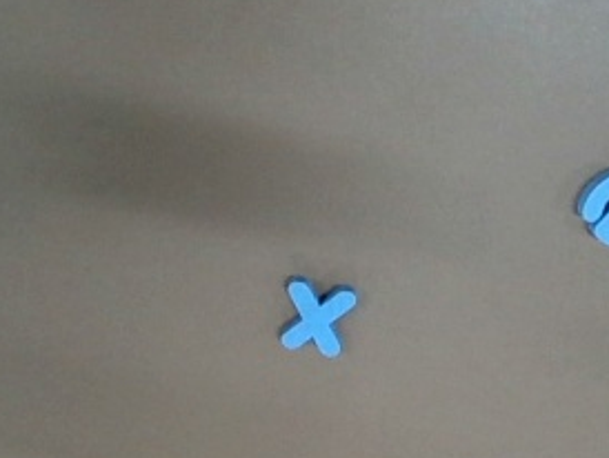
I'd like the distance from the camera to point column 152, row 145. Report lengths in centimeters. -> 35
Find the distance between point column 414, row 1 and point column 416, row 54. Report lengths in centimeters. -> 2
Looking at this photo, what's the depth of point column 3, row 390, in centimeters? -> 39
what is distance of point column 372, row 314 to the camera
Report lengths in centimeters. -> 37
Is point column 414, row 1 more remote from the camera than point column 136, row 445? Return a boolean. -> false
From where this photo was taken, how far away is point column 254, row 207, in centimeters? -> 35
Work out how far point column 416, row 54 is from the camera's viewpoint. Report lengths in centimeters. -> 33
